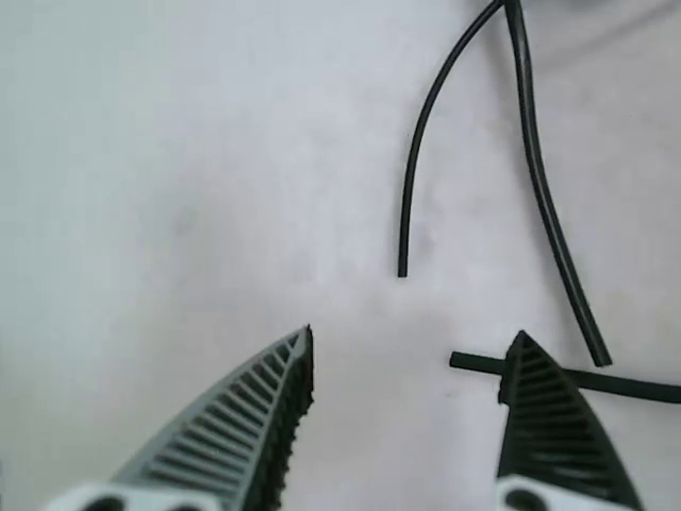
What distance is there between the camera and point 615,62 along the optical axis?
138 mm

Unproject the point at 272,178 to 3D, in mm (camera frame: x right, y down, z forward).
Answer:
(-19, -24, 161)

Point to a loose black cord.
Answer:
(544,203)

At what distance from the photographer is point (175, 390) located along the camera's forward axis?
15.9cm

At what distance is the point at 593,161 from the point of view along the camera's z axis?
0.446 ft

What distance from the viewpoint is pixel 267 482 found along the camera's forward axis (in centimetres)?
8.7

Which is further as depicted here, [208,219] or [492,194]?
[208,219]

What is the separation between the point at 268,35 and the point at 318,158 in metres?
0.05

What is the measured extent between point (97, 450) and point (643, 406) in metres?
0.17

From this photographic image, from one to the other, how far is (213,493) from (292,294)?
79mm

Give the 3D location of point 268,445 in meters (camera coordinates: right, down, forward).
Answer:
(-0.011, 0.036, 0.090)

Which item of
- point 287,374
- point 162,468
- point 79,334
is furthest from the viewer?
point 79,334

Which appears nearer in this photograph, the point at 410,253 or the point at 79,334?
the point at 410,253

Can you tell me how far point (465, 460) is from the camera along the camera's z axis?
0.439 ft

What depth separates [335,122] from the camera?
158 mm

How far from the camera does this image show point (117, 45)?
0.18 m

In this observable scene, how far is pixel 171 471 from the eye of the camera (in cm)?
8.3

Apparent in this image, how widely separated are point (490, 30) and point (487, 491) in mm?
134
